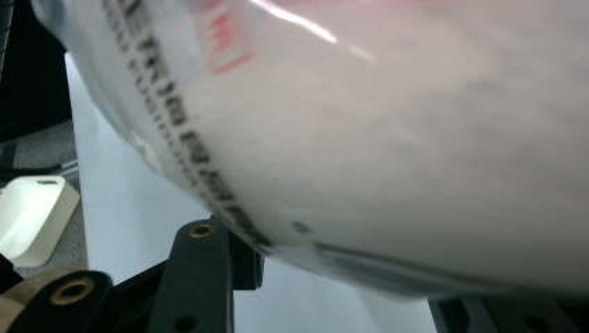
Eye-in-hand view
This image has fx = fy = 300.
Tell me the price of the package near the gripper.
I can't tell its price from this photo.
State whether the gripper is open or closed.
Open
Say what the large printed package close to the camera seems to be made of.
Shiny, clear plastic wrapping
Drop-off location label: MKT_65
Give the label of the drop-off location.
MKT_65
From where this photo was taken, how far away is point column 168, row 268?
Point column 168, row 268 appears at a camera distance of 2.5 inches.
